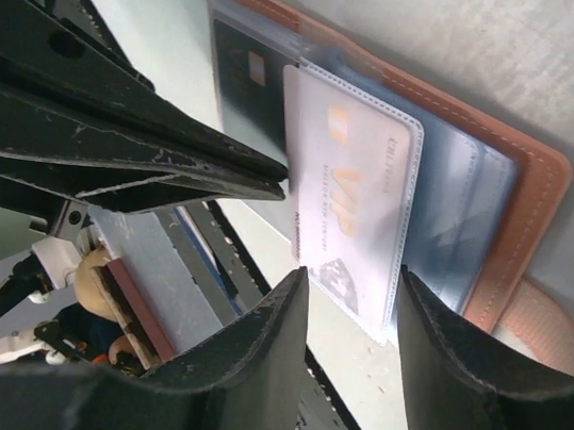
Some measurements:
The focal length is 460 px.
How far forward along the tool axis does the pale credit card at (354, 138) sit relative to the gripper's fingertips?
The pale credit card at (354, 138) is 2.8 cm ahead.
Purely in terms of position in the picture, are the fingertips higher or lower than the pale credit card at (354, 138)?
In the picture, the fingertips appear lower than the pale credit card at (354, 138).
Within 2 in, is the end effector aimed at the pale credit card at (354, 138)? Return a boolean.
true
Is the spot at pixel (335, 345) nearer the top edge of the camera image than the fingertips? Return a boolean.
False.
